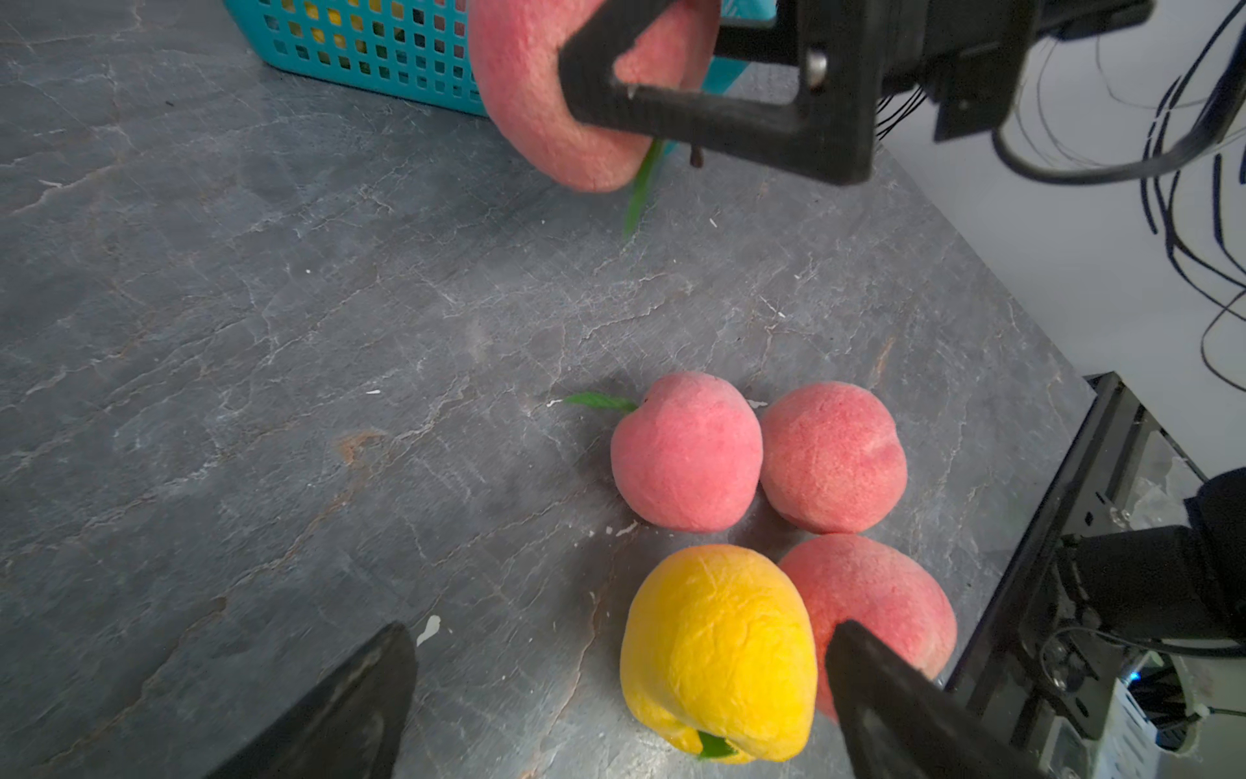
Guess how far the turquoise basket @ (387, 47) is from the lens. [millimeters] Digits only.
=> 256
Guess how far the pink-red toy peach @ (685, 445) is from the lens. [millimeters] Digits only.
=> 184
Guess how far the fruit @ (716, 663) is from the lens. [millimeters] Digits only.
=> 145
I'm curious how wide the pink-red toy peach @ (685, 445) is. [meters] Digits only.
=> 0.068
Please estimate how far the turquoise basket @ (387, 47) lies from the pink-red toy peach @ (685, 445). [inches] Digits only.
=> 10.9
